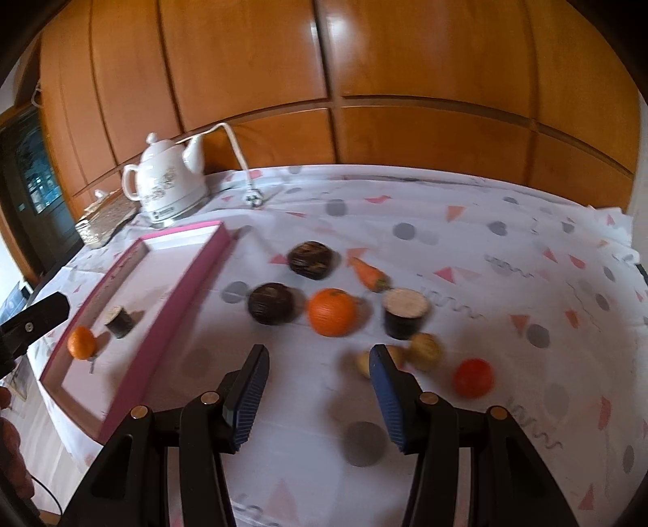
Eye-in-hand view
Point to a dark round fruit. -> (271,304)
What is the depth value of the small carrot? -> 234 millimetres
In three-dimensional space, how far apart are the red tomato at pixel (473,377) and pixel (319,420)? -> 107 millimetres
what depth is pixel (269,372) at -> 179 millimetres
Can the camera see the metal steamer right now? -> No
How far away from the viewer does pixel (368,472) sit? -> 116 millimetres
